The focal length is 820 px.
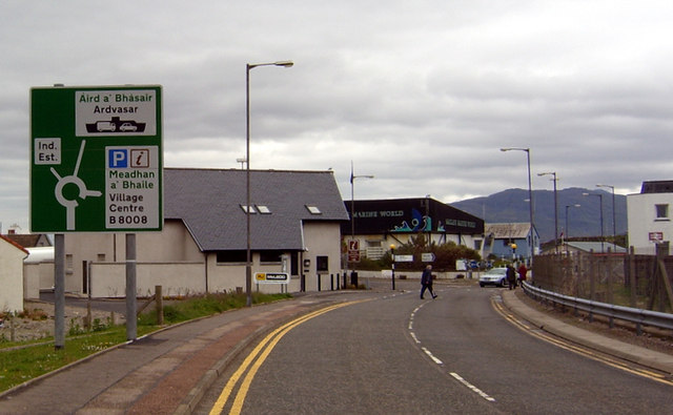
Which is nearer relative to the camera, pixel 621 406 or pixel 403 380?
pixel 621 406

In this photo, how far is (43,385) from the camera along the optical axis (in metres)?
11.3

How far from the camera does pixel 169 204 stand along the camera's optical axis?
54.6 m

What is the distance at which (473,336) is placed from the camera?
21.4 meters

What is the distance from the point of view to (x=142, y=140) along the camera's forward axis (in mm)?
17344

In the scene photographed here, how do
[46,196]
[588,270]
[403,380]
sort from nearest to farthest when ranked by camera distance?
[403,380] < [46,196] < [588,270]

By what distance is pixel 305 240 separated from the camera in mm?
57094

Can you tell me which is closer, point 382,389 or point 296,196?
point 382,389

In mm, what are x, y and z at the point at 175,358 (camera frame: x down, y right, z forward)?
(2744, -2926, 14797)

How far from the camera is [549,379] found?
13383 mm

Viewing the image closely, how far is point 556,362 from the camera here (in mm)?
15758

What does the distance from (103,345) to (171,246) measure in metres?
37.4

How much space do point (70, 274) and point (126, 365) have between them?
43.4 meters

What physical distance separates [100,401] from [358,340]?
10.5 metres

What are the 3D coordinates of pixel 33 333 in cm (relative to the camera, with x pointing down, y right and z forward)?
(444, -1067, 2872)

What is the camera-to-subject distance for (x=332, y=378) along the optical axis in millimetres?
13484

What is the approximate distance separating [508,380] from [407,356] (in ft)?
12.2

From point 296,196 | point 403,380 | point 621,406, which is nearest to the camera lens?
point 621,406

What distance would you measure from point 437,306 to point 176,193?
25.8m

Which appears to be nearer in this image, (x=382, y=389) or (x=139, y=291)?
(x=382, y=389)

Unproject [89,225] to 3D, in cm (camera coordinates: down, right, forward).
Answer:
(37, -510, 1689)

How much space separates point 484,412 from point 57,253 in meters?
9.71

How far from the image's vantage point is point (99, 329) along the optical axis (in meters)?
23.3
